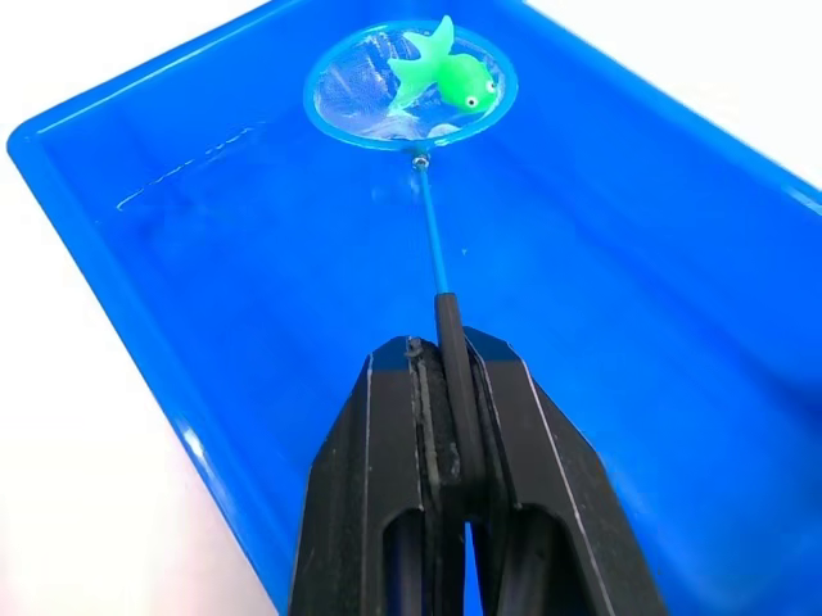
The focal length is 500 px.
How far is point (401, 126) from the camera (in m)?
0.175
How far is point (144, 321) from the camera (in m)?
0.142
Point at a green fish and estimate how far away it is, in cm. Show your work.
Location: (464, 80)
Endpoints: (389, 64), (483, 64)
Apparent span = 483 - 389 = 94 px
Actual span ~ 3.3 cm
Distance from the camera = focal length * actual span / apparent span = 500 * 3.3 / 94 = 17.6 cm
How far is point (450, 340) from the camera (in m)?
0.078
